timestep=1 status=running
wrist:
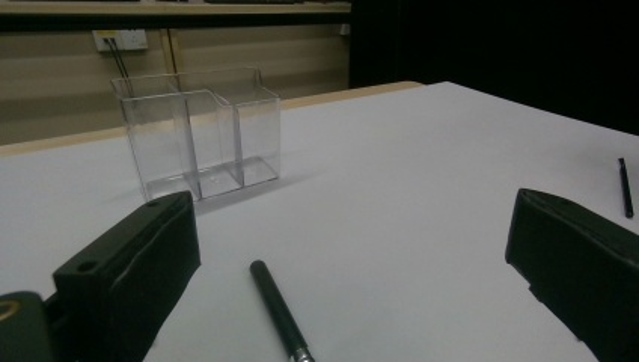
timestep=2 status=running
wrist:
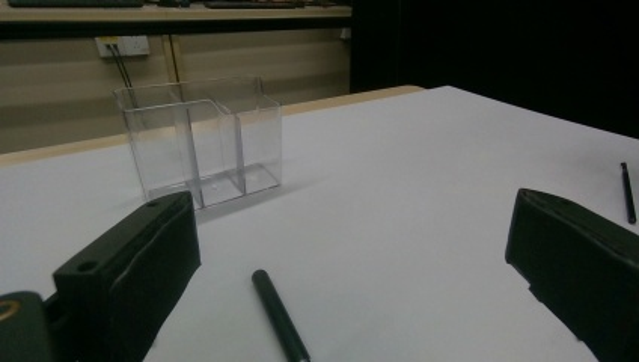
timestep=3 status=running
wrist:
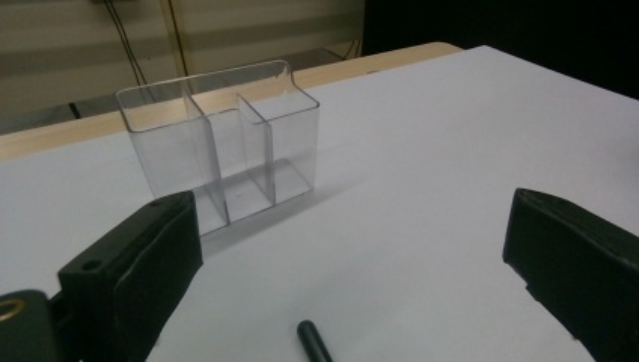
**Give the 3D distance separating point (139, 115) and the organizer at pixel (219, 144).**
6.2 cm

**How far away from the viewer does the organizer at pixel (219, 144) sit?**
21.0 cm

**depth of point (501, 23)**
106.9 cm

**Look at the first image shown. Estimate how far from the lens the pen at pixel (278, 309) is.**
19.6 cm

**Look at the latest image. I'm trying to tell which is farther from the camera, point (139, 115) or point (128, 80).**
Point (128, 80)

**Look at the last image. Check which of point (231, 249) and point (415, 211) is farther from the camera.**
Point (415, 211)

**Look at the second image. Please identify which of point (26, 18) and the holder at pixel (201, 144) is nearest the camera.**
The holder at pixel (201, 144)

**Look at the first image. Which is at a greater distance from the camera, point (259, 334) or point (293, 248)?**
Point (293, 248)

